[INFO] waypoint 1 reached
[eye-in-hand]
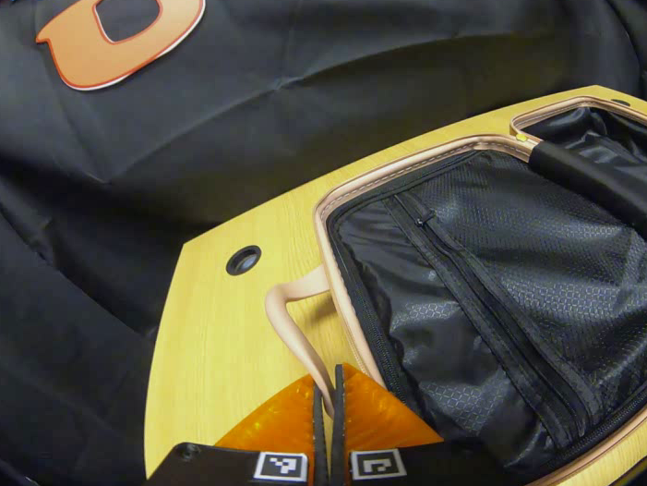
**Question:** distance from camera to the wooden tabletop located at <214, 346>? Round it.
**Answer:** about 25 centimetres

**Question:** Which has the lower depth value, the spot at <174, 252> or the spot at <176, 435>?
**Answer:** the spot at <176, 435>

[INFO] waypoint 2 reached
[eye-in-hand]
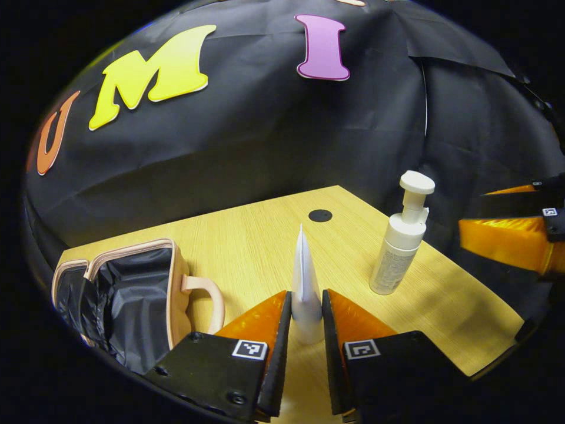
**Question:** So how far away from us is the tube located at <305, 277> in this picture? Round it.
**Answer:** about 11 centimetres

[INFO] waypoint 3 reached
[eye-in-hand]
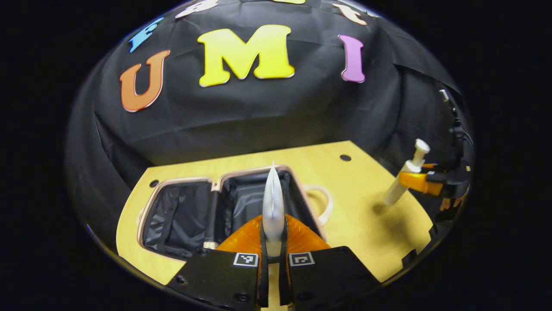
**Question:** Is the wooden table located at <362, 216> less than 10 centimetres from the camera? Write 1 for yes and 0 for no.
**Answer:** 0

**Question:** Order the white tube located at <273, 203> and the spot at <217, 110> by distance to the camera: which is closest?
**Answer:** the white tube located at <273, 203>

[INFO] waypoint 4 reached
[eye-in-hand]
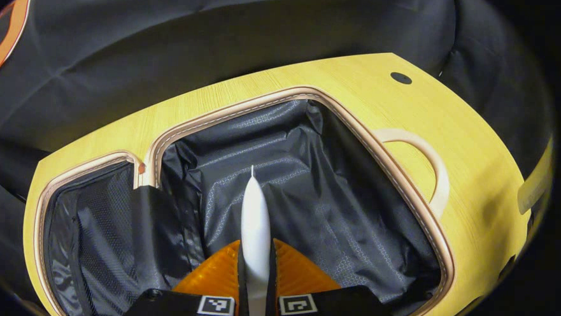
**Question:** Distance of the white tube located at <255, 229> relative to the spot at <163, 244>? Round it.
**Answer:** about 8 centimetres

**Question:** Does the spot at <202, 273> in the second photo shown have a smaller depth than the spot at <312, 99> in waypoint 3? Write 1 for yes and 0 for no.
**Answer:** 1

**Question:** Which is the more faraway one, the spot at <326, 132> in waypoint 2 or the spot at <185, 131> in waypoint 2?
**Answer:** the spot at <326, 132> in waypoint 2

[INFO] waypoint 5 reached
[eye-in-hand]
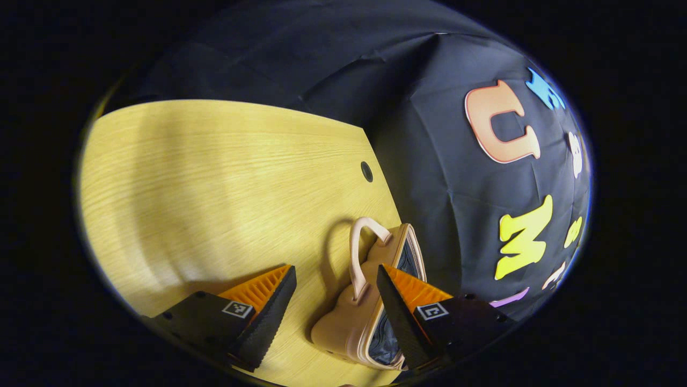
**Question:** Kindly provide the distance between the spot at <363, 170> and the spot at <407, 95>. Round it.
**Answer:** about 29 centimetres

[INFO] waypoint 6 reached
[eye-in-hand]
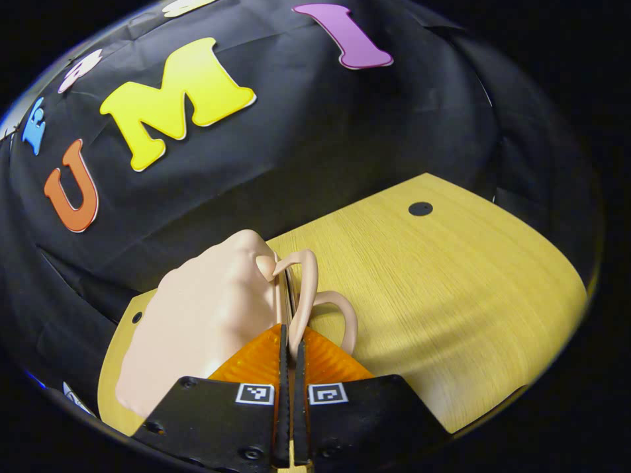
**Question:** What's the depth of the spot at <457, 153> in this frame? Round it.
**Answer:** about 45 centimetres

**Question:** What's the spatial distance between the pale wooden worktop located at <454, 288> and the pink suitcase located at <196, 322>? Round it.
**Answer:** about 32 centimetres

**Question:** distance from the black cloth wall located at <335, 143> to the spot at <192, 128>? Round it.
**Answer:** about 31 centimetres

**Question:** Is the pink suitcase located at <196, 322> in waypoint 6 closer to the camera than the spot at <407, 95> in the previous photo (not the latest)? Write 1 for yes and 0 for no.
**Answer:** 1

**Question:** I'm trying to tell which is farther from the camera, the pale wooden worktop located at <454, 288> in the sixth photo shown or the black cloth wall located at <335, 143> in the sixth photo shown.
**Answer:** the black cloth wall

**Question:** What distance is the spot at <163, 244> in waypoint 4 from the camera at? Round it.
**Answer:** about 12 centimetres

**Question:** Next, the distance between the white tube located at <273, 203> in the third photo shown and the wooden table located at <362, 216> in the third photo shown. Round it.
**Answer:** about 35 centimetres

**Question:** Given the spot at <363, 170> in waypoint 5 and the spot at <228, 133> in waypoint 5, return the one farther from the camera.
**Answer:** the spot at <363, 170> in waypoint 5

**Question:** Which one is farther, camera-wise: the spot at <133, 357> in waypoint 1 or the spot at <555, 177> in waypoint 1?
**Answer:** the spot at <133, 357> in waypoint 1

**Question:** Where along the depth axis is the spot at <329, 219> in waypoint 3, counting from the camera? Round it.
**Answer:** about 31 centimetres

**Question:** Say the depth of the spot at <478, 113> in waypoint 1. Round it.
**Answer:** about 42 centimetres

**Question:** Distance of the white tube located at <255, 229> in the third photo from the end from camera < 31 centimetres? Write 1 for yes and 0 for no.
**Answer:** 1

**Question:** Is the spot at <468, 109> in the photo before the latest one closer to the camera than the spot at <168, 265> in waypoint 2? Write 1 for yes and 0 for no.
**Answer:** 0

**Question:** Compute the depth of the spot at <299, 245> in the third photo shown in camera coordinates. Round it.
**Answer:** about 7 centimetres

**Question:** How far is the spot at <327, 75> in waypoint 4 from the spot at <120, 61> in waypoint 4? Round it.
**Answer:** about 40 centimetres

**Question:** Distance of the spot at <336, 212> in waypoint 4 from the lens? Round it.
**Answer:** about 19 centimetres

